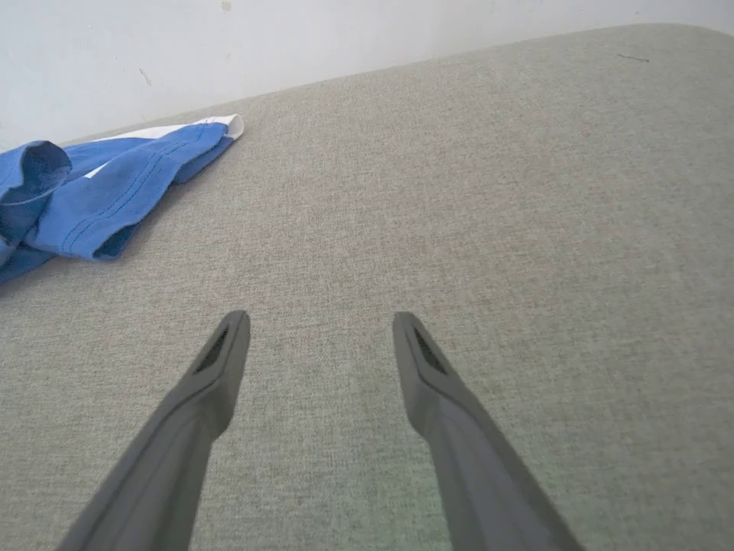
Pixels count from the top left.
(1) Estimate the camera's range to the spot at (524, 216). Measure in cm. Answer in a sentence.
Solution: The depth at the spot at (524, 216) is 18.8 centimeters.
(2) The spot at (673, 223) — depth? Measure in cm. Answer in a sentence.
Solution: The z-distance from the camera to the spot at (673, 223) is 18.0 centimeters.
(3) Which is closer: the spot at (645, 514), the spot at (130, 387)? Answer in a sentence.
Solution: In the depth comparison of the spot at (645, 514) and the spot at (130, 387), the closer one is the spot at (645, 514).
(4) what is distance of the spot at (186, 150) to the camera
Measure in cm. Answer in a sentence.
Solution: The depth at the spot at (186, 150) is 22.7 centimeters.
(5) Work out whether the spot at (482, 79) or the spot at (228, 511) is the more distant one. Answer in a sentence.
Solution: Of the spot at (482, 79) and the spot at (228, 511), the one sitting further away is the spot at (482, 79).
